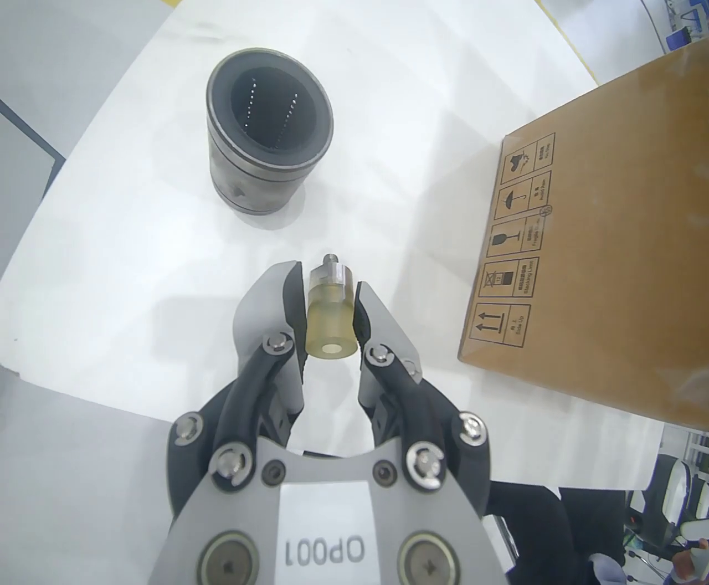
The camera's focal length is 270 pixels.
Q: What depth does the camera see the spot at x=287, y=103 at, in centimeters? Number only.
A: 11.5
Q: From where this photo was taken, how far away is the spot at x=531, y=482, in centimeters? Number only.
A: 28.7
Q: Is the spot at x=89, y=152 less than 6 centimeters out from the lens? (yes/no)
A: no
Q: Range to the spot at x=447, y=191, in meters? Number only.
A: 0.236
